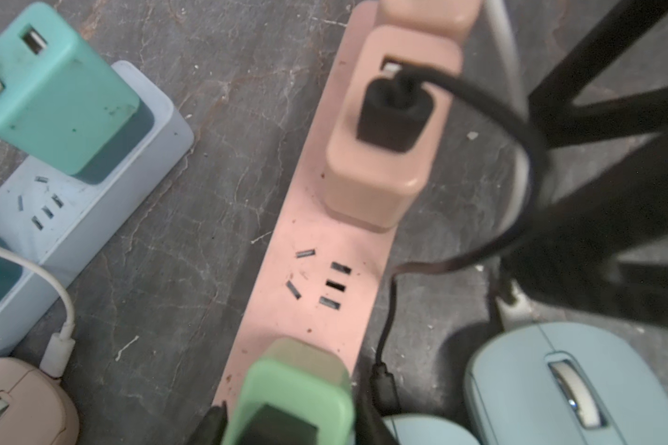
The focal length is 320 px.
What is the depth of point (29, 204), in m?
0.14
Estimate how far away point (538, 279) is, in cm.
6.2
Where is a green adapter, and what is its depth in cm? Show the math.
Location: (65, 111)
Endpoints: (13, 145), (100, 57)
Span in the image = √((100 − 13)² + (145 − 57)²) = 124 px
Real span ≈ 3.9 cm
Depth = focal length × real span ÷ span in the image = 320 × 3.9 ÷ 124 = 10.1 cm
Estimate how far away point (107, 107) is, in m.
0.12
